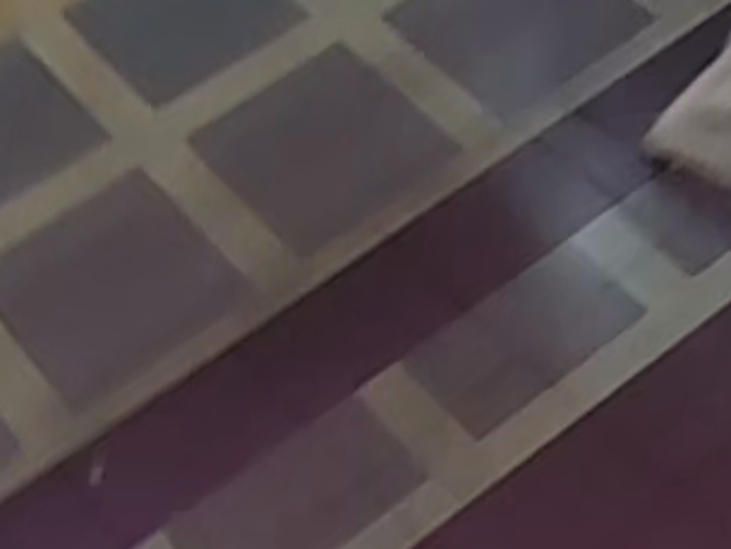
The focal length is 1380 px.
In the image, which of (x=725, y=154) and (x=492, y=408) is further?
(x=492, y=408)

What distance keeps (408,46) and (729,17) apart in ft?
1.66

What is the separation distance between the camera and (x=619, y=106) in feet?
1.49

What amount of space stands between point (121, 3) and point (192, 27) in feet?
0.16

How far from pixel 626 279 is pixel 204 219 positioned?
0.29m

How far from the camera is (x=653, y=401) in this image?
1.289 feet

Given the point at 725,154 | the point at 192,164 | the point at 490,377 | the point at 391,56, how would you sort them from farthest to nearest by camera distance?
the point at 391,56 → the point at 192,164 → the point at 490,377 → the point at 725,154

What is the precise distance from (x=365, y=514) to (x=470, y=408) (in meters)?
0.07

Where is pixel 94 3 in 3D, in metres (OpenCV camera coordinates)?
(-0.176, -0.176, 0.903)

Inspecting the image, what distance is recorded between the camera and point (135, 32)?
89.3 cm

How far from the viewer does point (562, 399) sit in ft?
2.34

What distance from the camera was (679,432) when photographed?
38.8 cm

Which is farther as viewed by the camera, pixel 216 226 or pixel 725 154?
pixel 216 226

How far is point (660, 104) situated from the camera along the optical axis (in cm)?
44.8

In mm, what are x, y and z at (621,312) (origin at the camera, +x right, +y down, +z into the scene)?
(133, 20, 708)

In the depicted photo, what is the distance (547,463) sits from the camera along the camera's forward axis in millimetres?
384

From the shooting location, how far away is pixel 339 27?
91.8 cm

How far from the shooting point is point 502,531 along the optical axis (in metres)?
0.37

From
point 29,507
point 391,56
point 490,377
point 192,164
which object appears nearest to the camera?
point 29,507

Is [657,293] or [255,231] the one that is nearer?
[657,293]

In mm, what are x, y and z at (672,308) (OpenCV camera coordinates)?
(161, 18, 718)

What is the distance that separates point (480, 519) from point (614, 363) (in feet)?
1.17

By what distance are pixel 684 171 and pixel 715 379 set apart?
0.07m
